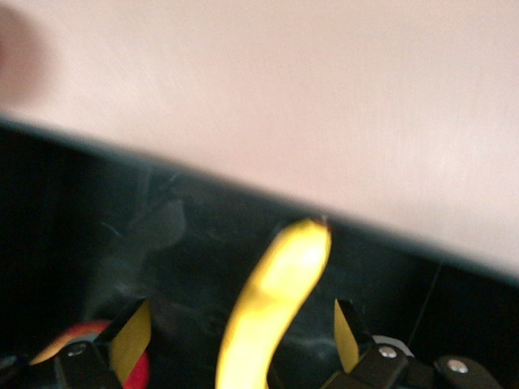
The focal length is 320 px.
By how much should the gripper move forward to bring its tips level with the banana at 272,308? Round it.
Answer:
4cm.
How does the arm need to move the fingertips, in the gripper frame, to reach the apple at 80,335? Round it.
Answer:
11cm left, 3cm down, 4cm forward.
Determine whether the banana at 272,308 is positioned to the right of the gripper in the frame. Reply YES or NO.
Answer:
YES.
